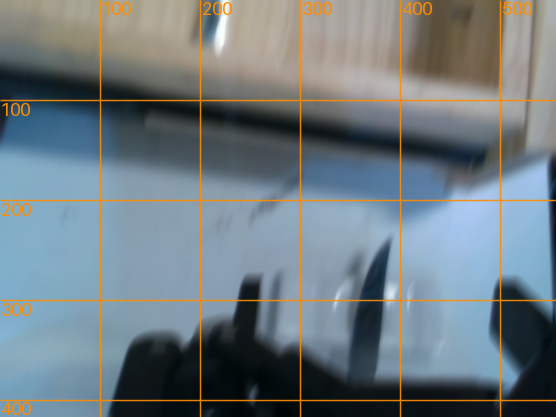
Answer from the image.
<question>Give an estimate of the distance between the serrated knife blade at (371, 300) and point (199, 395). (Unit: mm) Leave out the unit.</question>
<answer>203</answer>
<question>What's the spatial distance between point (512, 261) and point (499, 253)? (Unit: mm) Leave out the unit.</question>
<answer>11</answer>
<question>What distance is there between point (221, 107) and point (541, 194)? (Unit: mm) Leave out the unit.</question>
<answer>228</answer>
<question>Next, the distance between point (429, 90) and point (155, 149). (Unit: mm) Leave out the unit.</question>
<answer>182</answer>
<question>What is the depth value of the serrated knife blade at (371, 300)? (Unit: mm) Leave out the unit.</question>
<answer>313</answer>
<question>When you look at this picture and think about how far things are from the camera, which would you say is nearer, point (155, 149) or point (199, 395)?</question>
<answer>point (199, 395)</answer>
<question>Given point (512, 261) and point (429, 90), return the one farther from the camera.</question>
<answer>point (512, 261)</answer>
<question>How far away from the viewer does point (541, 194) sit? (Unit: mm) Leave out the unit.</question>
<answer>358</answer>
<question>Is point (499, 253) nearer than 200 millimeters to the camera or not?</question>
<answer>No</answer>
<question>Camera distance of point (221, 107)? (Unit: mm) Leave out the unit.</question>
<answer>275</answer>
